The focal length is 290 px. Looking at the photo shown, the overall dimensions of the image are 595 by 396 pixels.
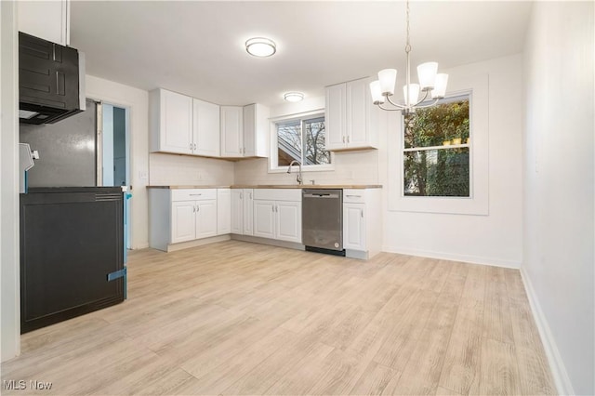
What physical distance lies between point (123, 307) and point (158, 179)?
271 cm

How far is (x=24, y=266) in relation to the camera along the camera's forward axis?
1681mm

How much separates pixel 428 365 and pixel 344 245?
2182mm

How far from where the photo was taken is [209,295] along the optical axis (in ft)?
7.62

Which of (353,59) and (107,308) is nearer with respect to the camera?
(107,308)

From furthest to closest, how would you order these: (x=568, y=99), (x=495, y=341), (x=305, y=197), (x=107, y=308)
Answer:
(x=305, y=197)
(x=107, y=308)
(x=495, y=341)
(x=568, y=99)

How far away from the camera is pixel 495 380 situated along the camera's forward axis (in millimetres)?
1274

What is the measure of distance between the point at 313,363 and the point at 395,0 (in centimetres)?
257

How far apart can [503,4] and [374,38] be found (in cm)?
102

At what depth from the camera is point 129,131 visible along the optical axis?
160 inches

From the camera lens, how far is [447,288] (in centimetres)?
245

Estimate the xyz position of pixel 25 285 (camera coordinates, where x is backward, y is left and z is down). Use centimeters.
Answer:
(-168, 160, 52)

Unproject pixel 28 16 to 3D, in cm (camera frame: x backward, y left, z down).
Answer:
(-173, 163, -110)

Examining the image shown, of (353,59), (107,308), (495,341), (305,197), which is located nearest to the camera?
(495,341)

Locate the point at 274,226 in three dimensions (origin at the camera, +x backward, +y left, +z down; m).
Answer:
(-4.24, 0.34, 0.42)

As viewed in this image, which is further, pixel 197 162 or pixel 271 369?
pixel 197 162

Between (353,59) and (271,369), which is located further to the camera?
(353,59)

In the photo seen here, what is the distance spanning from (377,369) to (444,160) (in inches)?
115

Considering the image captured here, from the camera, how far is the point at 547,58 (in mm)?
1713

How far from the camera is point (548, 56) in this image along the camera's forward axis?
1.69 m

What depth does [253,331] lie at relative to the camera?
5.65 ft

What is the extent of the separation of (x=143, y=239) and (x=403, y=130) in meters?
3.98

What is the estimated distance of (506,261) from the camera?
3.11m
